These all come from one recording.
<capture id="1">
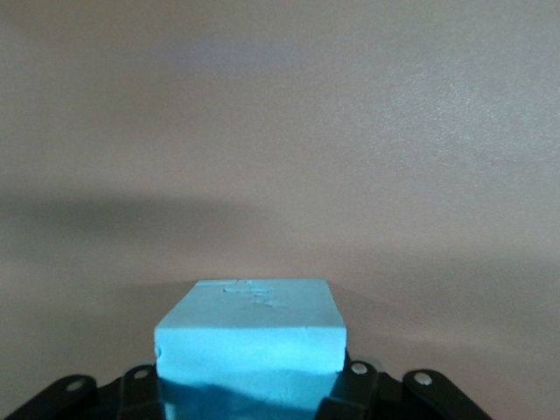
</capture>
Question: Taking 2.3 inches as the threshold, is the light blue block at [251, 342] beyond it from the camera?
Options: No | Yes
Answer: Yes

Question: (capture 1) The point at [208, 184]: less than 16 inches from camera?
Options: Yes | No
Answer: Yes

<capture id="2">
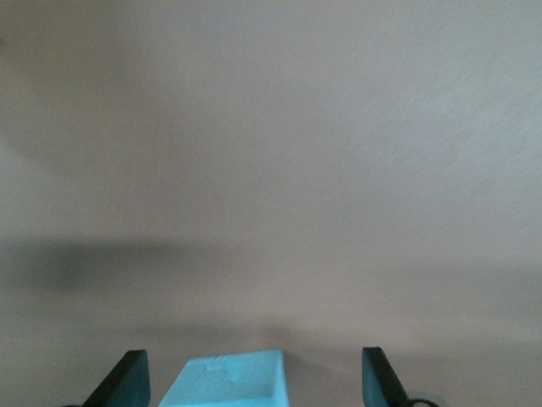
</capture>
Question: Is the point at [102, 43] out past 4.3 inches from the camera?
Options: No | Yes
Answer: Yes

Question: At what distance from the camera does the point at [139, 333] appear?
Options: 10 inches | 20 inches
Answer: 10 inches

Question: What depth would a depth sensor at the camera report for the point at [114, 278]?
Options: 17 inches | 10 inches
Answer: 10 inches

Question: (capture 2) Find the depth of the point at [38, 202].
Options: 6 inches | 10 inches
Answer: 10 inches

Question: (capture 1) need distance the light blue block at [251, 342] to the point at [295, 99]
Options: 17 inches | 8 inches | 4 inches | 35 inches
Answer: 4 inches

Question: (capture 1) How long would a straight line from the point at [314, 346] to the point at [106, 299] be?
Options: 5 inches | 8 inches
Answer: 5 inches

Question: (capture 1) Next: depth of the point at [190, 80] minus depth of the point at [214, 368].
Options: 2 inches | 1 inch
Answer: 2 inches

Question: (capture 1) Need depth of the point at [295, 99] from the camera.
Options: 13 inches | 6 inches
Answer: 6 inches

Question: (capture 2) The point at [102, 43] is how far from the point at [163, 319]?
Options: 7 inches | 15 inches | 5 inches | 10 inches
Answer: 7 inches

